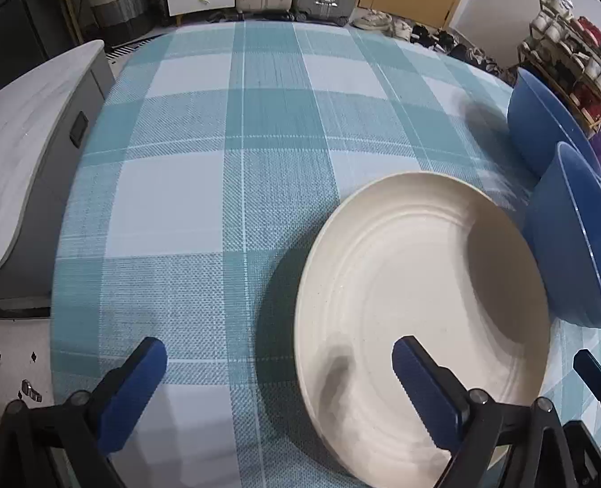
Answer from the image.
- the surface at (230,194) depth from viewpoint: 16.5 cm
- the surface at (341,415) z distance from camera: 11.4 cm
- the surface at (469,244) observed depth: 17.4 cm
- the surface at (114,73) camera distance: 83.8 cm
